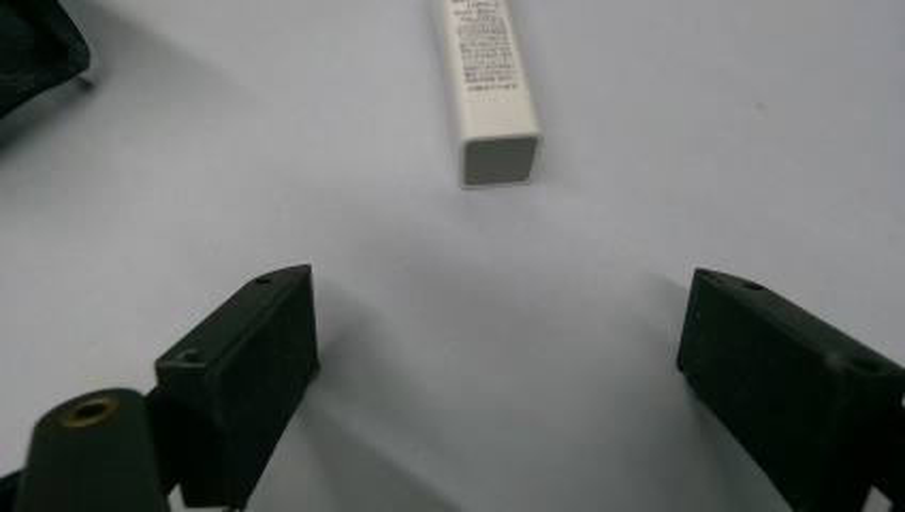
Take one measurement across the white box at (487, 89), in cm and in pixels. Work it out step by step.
True size ≈ 1.8 cm
Edge pixels: (452, 95), (526, 83)
Size in the image = √((526 − 452)² + (95 − 83)²) = 75 px
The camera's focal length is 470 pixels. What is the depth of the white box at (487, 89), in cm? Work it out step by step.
Depth = focal length × true size ÷ size in the image = 470 × 1.8 ÷ 75 = 11.3 cm
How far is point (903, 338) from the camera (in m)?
0.10
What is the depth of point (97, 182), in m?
0.12
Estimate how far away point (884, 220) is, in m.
0.12
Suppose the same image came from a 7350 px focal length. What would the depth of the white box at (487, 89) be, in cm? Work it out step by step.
Depth = focal length × true size ÷ size in the image = 7350 × 1.8 ÷ 75 = 176.4 cm
